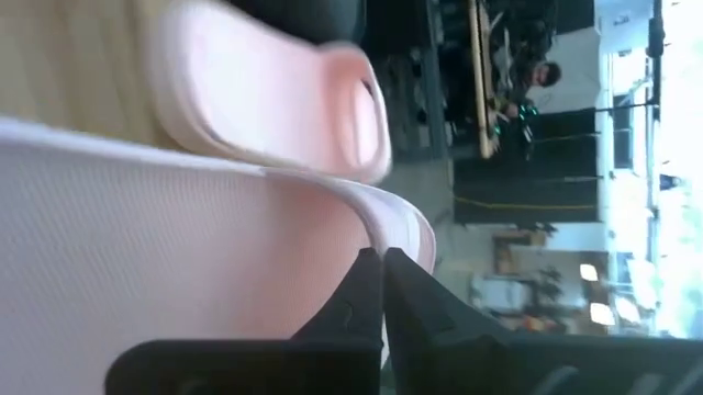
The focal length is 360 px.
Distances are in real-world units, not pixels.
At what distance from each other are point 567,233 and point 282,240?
4.98m

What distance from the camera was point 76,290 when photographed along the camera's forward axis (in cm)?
11.5

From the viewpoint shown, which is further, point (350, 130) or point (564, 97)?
point (564, 97)

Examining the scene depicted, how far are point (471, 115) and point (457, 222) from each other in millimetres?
2408

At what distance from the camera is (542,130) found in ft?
12.79

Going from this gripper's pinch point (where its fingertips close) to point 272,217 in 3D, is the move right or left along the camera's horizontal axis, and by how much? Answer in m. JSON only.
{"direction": "left", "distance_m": 0.041}

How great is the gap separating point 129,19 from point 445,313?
14.39 inches

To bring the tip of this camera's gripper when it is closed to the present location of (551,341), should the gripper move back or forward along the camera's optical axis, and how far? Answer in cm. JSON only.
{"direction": "back", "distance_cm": 7.3}

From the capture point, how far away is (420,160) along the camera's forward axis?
2.70 m

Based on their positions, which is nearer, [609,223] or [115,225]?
[115,225]

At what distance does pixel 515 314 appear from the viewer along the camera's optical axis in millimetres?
4797

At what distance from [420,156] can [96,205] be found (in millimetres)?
2681

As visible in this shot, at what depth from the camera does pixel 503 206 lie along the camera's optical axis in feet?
14.51

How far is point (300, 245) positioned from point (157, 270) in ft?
0.17

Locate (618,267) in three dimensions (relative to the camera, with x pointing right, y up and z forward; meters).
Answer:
(3.207, -0.801, 4.190)

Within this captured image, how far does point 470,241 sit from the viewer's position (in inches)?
191.04

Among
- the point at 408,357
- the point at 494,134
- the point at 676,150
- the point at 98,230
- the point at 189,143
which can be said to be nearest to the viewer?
the point at 408,357

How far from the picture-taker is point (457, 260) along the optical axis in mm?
4855

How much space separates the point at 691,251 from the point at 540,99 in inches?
94.44

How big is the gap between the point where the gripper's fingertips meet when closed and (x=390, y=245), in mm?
17

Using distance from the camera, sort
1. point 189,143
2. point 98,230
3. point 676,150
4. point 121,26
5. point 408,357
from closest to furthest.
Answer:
point 408,357, point 98,230, point 189,143, point 121,26, point 676,150

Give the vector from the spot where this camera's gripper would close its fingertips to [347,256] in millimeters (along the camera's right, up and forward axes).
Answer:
(-11, -5, 40)

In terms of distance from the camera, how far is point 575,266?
14.416ft

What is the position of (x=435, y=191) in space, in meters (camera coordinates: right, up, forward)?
(0.996, 0.097, 4.117)

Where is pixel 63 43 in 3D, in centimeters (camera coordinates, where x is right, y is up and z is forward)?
(-21.3, 11.7, 26.3)

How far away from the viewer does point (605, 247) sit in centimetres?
420.1

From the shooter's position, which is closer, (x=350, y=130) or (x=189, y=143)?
(x=189, y=143)
